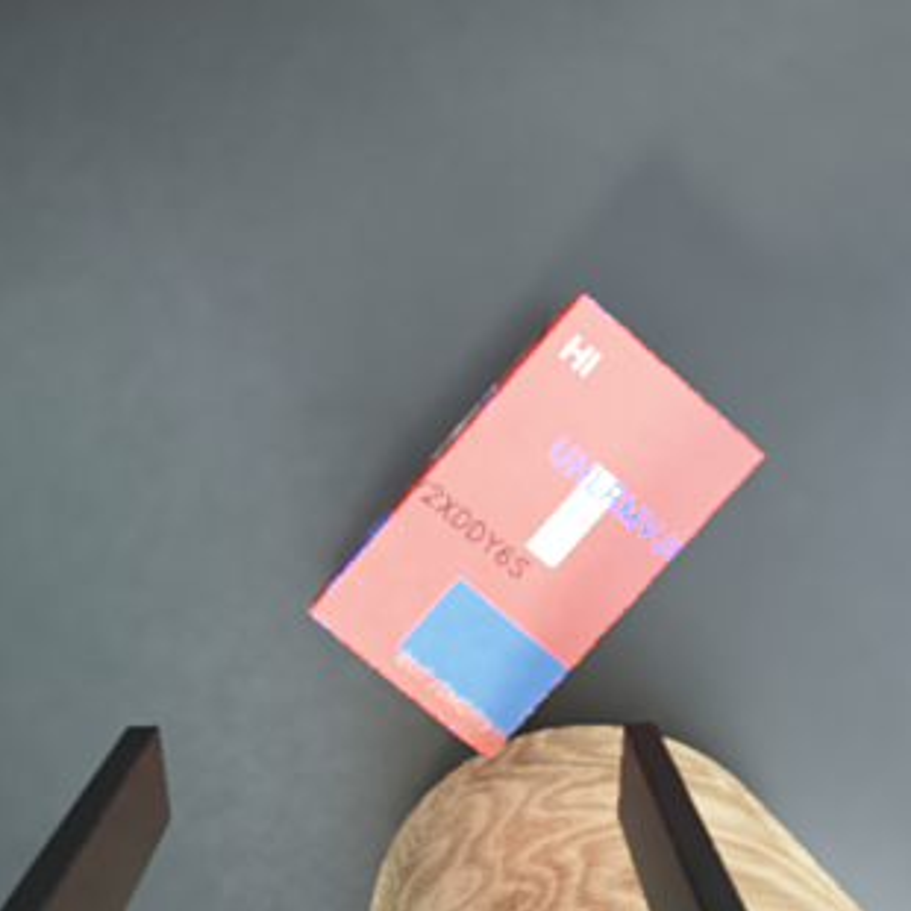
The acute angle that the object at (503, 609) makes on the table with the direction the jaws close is 49°.
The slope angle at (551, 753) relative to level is 87°.
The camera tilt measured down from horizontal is 84°.
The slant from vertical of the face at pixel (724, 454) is 90°.
